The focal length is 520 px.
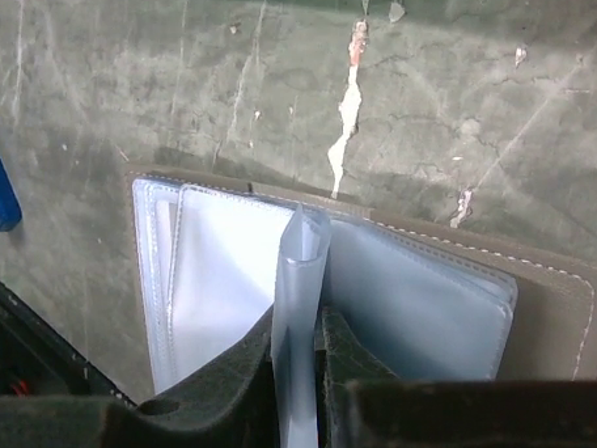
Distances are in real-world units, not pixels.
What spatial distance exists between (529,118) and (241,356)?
0.07m

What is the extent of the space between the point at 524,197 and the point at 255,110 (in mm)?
81

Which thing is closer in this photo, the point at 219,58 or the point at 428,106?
the point at 428,106

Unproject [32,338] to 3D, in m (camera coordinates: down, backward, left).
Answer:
(0.068, -0.309, 0.158)

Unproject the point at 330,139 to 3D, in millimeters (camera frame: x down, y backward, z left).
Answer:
(-23, -139, -9)

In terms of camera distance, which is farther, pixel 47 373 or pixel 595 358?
pixel 47 373

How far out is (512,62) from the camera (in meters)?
0.10

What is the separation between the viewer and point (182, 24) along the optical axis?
167 mm

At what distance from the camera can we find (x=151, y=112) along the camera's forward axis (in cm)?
18.9

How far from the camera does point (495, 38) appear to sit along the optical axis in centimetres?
10.5

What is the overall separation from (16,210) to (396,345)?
0.24 m

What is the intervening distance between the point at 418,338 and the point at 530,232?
0.04 m

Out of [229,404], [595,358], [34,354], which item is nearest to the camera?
[229,404]

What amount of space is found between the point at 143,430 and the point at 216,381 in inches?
2.04

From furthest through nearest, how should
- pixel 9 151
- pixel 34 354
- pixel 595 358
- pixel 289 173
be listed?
pixel 34 354 > pixel 9 151 > pixel 289 173 > pixel 595 358

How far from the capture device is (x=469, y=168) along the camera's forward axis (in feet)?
0.38

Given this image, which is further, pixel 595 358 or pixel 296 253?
pixel 296 253

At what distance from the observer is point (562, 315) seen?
0.11 m

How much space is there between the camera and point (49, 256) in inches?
11.07

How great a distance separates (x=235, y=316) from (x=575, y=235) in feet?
0.34

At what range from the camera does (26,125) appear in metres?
0.26

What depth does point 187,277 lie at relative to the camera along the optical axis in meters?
0.17

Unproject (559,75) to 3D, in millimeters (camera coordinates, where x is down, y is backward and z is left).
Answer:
(-29, -99, -51)
